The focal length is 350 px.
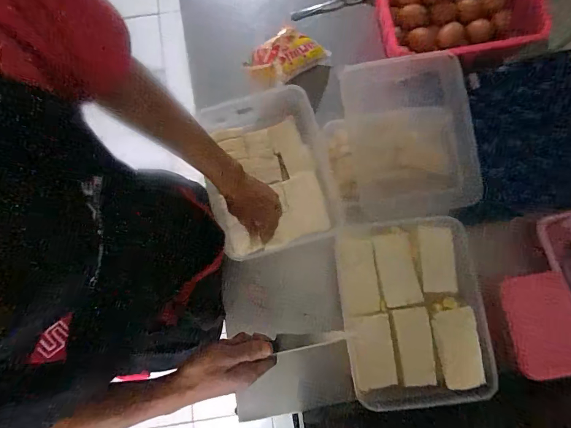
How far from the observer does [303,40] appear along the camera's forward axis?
688mm

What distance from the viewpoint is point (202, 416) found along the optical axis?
1358mm

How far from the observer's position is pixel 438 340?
23.57 inches

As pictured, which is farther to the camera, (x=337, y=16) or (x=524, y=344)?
(x=337, y=16)

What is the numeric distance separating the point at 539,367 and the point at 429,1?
2.247ft

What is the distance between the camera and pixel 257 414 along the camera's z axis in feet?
2.110

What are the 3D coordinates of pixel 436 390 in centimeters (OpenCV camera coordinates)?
(23.8, 27.7, 57.5)

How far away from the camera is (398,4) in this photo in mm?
699

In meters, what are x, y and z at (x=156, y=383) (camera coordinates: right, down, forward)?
(-0.154, 0.200, 0.428)

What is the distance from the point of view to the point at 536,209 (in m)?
0.678

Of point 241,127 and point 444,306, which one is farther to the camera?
point 241,127

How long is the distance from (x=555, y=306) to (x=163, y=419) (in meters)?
1.357

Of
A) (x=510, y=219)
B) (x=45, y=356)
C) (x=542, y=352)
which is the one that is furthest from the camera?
(x=510, y=219)

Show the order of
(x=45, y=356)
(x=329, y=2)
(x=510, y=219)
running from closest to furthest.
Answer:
(x=45, y=356) < (x=510, y=219) < (x=329, y=2)

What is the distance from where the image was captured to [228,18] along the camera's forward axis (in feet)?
2.488

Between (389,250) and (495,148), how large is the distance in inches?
12.09

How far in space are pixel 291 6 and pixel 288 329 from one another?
679 millimetres

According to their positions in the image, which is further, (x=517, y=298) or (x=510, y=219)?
(x=510, y=219)

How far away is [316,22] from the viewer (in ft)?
2.481

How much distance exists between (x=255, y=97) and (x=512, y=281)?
560mm

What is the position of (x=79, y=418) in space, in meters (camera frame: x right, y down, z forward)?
(-0.228, 0.225, 0.399)

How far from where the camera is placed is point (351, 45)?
29.75 inches

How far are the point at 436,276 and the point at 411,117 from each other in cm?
29.7
